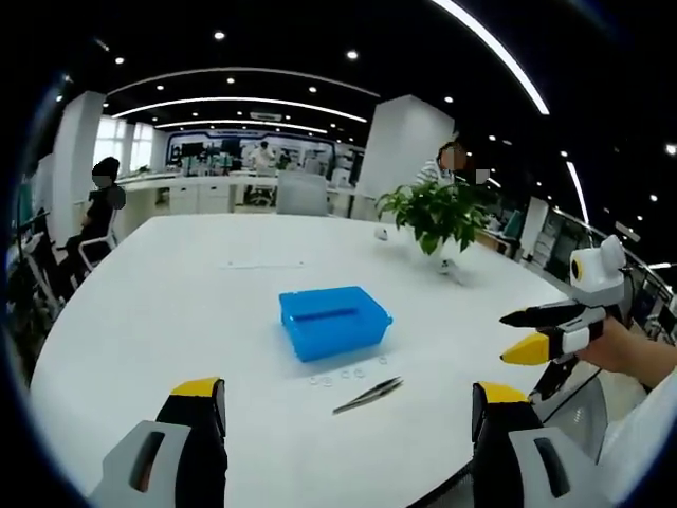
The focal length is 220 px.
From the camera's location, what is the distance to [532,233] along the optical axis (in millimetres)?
4264

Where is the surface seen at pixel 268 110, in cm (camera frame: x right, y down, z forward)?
(-180.4, -355.4, 367.7)

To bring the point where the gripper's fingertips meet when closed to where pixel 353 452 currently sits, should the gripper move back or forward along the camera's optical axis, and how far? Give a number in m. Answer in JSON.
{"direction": "forward", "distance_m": 0.084}

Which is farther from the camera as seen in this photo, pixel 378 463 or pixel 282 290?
pixel 282 290

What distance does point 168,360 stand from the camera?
0.766 feet

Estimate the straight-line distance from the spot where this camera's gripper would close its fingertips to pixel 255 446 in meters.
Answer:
0.188

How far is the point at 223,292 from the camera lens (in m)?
0.415

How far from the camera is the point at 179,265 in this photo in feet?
1.503

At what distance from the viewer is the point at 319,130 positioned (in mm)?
4334

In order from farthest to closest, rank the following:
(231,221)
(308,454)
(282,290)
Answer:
(231,221)
(282,290)
(308,454)

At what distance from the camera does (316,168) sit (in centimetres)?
307.8

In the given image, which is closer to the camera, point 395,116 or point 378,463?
point 378,463

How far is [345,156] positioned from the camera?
188.31 inches

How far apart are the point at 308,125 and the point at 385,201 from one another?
4724 millimetres

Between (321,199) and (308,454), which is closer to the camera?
(308,454)

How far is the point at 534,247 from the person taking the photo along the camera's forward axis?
4.234 m

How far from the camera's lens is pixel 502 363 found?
1.230 feet

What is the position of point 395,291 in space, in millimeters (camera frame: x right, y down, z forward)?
(116, 48, 576)

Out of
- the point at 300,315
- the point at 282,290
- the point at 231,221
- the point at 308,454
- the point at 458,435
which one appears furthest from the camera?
the point at 231,221

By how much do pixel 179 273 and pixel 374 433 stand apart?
532 mm

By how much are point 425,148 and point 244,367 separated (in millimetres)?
3181

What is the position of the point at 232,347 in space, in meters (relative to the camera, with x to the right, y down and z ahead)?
(-0.186, 0.117, 0.301)

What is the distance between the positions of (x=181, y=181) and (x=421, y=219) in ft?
8.272

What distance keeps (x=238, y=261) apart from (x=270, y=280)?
0.128 meters

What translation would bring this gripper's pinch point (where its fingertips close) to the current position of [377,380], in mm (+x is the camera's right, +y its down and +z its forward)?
(37, 104, 194)

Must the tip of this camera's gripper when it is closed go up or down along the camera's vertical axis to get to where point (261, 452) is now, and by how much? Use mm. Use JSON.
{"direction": "down", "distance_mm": 141}

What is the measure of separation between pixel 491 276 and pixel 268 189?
164.26 inches
